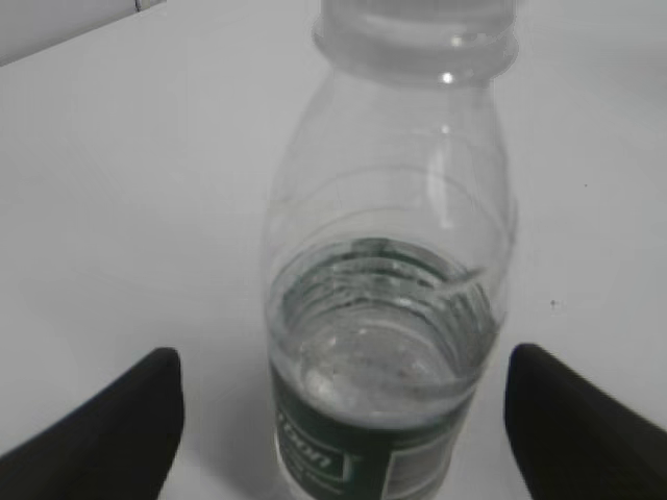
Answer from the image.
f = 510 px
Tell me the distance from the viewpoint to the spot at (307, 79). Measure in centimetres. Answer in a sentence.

Looking through the camera, the spot at (307, 79) is about 40.4 cm away.

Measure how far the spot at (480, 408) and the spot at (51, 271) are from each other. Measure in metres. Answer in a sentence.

In the real scene, the spot at (480, 408) and the spot at (51, 271) are separated by 0.207 m, point to point.

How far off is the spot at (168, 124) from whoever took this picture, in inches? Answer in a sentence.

The camera sees the spot at (168, 124) at a depth of 13.4 in.

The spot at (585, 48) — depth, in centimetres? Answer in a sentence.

The camera sees the spot at (585, 48) at a depth of 45.8 cm.

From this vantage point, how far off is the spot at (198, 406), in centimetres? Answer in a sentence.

From the viewpoint of this photo, the spot at (198, 406) is 20.8 cm away.

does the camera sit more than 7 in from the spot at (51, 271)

yep

